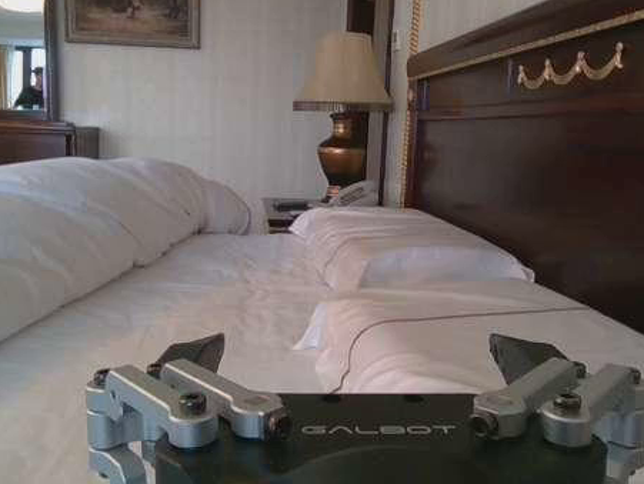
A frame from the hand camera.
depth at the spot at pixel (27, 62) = 10.9 feet
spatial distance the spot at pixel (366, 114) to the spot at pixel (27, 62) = 7.0 feet
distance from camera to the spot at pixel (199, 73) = 11.5 feet
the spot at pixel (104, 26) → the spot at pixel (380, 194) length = 6.8 feet
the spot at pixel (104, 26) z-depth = 11.0 feet
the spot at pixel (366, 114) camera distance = 8.6 feet
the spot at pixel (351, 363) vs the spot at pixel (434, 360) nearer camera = The spot at pixel (434, 360)
